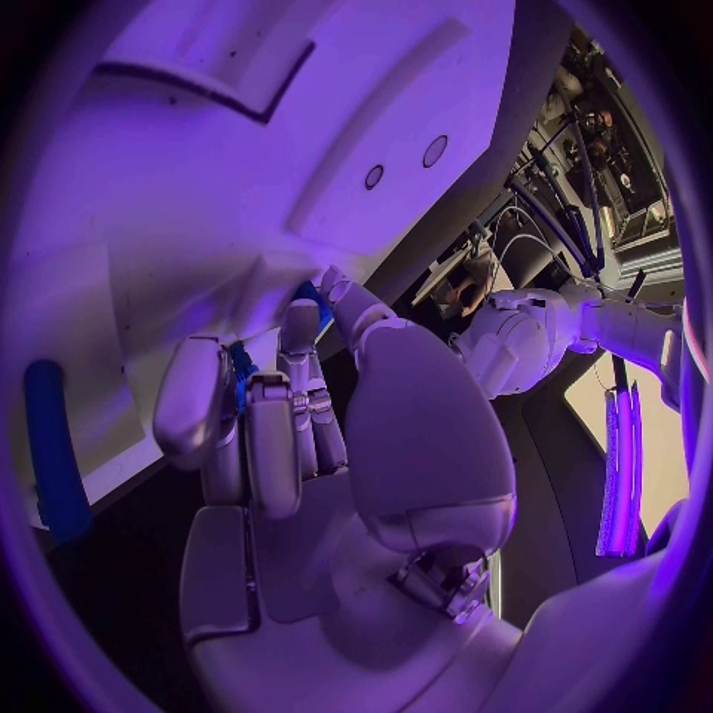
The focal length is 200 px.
I'd like the distance from the camera to the point at 208,247. Use cm. Answer in JSON.

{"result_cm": 6.0}

Guess how far the point at 519,438 is from the lens. Use cm. Answer in JSON.

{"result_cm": 156.5}

How far does the camera sit from the point at 366,144? Use cm. Answer in JSON.

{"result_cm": 6.5}

Which is nearer to the camera, would you say: the point at 431,173 or the point at 355,181? Answer in JSON.

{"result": "point at 355,181"}

How far off is the point at 421,236 from whoever took this picture? Use cm. Answer in JSON.

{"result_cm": 25.3}

